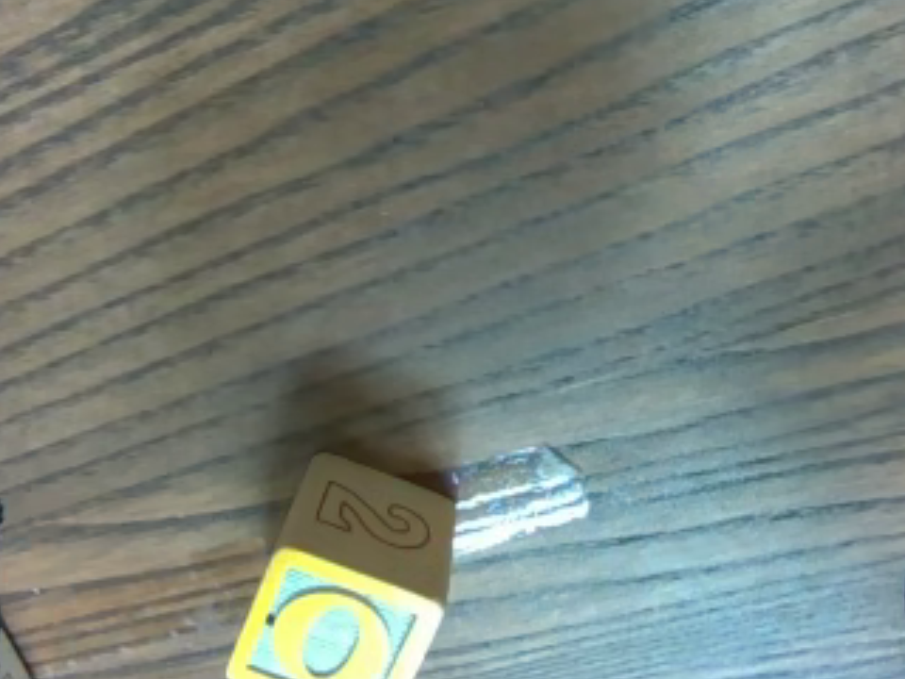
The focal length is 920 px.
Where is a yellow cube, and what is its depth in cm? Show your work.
Position in the image: (349, 604)
Edges: (269, 562), (434, 628)
Size in pixels = √((434 − 269)² + (628 − 562)²) = 178 px
Physical size ≈ 2.9 cm
Depth = focal length × physical size / size in pixels = 920 × 2.9 / 178 = 15.0 cm
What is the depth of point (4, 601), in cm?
19.1
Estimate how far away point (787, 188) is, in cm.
15.6
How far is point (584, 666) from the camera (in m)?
0.189
